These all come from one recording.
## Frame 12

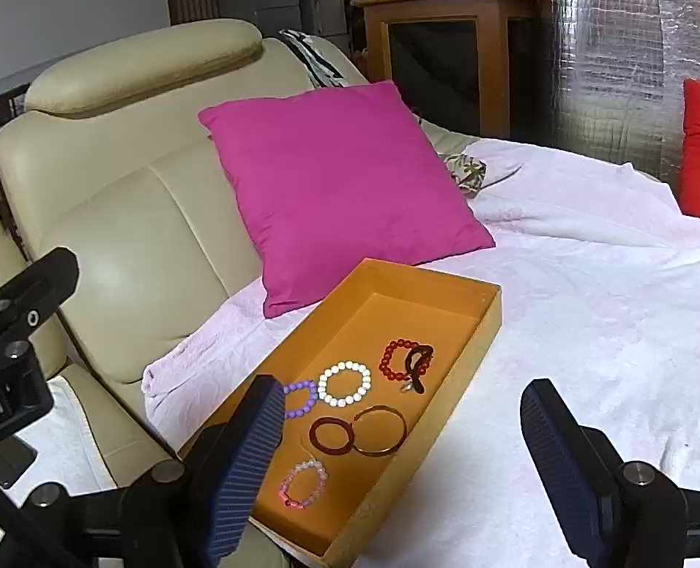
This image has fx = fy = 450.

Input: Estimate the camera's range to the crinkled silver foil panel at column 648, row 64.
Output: 0.851 m
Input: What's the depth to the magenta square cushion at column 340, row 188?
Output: 0.661 m
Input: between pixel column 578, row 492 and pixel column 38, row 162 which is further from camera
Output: pixel column 38, row 162
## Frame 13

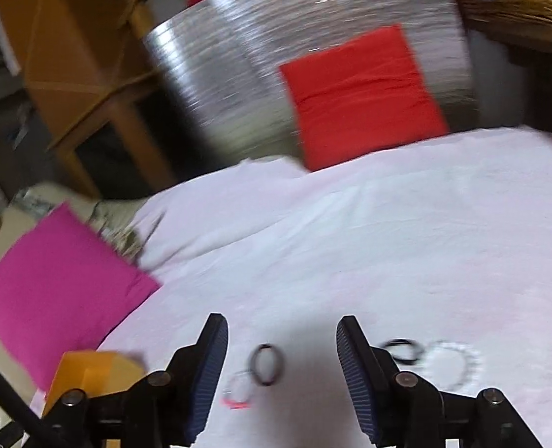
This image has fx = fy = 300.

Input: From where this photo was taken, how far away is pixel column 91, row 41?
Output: 0.713 m
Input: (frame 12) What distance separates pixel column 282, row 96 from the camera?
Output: 0.924 m
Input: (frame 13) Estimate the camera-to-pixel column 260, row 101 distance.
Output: 0.953 m
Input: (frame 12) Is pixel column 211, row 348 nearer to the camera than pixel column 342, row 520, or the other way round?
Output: pixel column 342, row 520
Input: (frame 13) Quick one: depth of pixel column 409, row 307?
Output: 0.311 m
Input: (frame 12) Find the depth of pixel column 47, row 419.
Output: 0.515 m
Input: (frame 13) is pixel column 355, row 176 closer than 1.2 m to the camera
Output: yes
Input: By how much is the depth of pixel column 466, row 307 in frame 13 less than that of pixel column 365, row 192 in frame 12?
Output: 0.397 m
